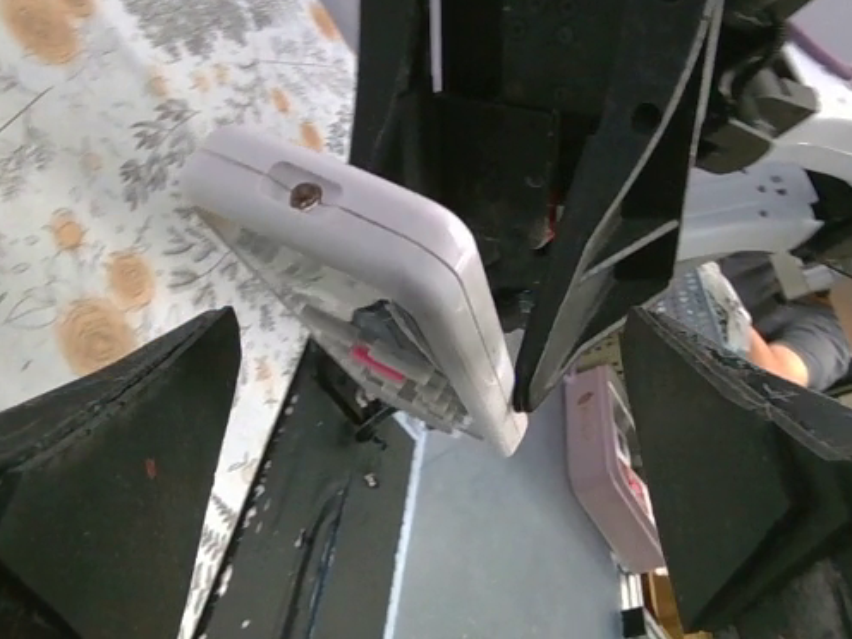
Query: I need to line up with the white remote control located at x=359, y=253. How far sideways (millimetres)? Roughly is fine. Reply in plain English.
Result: Looks like 11 millimetres to the left.
